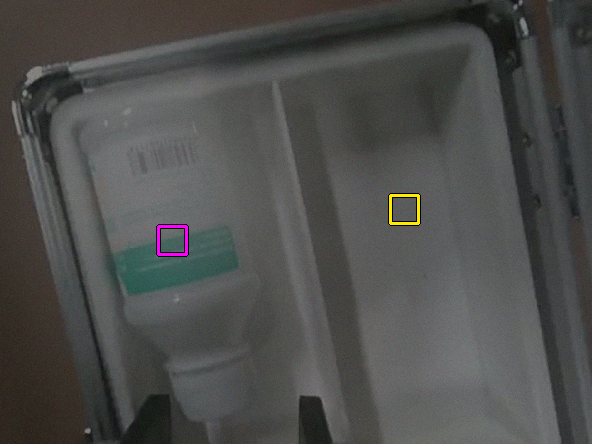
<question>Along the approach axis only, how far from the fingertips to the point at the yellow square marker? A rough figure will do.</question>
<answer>It's 4 centimeters.</answer>
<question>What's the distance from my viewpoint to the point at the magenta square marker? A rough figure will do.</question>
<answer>Estimated at 14 centimeters.</answer>
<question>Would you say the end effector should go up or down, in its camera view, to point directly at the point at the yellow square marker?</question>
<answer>The answer is up.</answer>
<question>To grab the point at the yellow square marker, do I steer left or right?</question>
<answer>Right for the point at the yellow square marker.</answer>
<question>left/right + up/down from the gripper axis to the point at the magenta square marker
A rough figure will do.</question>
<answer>2 centimeters left and 6 centimeters up should do it.</answer>
